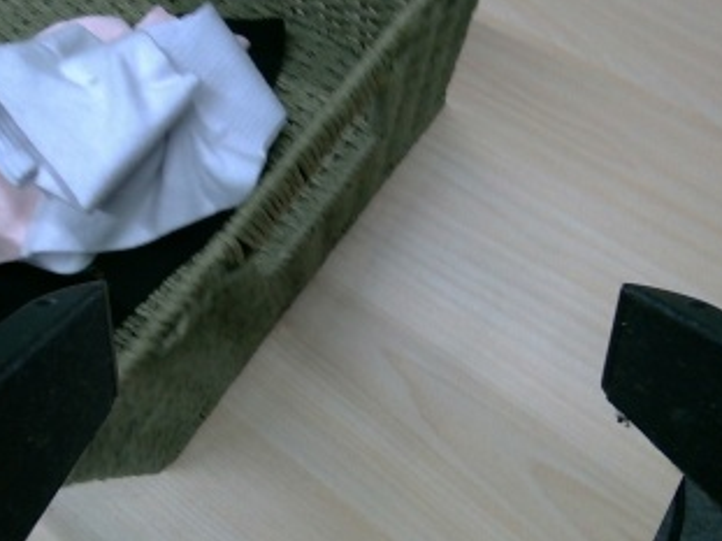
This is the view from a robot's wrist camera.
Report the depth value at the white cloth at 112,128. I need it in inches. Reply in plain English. Seen from the camera, the white cloth at 112,128 lies at a depth of 8.5 inches.
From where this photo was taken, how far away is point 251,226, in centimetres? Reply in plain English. The estimated depth of point 251,226 from the camera is 15.5 centimetres.
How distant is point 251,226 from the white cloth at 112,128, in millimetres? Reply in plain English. distance from the white cloth at 112,128 to point 251,226 is roughly 110 millimetres
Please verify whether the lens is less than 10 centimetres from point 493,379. no
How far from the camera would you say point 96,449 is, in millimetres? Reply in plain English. The depth of point 96,449 is 150 millimetres.
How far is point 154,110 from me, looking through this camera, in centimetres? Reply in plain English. The distance from the camera to point 154,110 is 22.3 centimetres.
